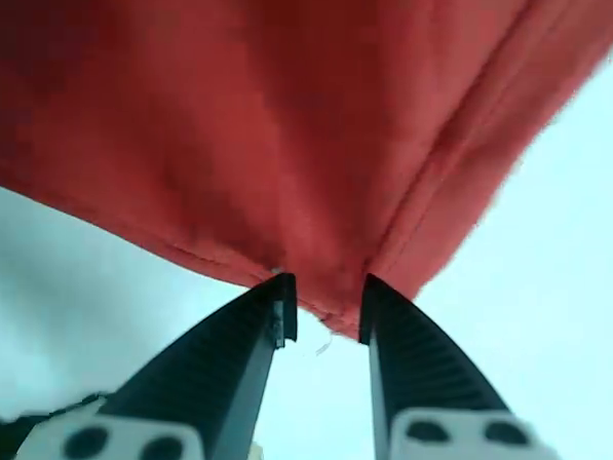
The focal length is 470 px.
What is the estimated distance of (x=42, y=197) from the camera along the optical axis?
16.8cm

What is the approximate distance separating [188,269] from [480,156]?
0.365ft

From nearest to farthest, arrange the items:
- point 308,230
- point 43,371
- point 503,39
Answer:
point 503,39, point 308,230, point 43,371

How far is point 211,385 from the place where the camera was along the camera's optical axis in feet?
0.29

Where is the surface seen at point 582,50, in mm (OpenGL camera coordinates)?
(78, 51, -131)

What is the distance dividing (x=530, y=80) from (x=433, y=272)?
0.234ft

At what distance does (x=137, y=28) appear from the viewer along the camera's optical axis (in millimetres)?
137

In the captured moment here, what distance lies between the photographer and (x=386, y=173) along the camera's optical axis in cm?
15.0

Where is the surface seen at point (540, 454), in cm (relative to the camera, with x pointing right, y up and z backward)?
(3.5, -3.4, -7.1)

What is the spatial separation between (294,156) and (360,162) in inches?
0.87

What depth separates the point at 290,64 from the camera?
140mm

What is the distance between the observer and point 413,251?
0.535 feet

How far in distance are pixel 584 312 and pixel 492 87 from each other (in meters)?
0.10

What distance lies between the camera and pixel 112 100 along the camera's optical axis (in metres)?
0.15

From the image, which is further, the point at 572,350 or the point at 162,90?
the point at 572,350

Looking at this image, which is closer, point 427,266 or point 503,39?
point 503,39

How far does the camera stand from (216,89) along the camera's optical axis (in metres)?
0.14
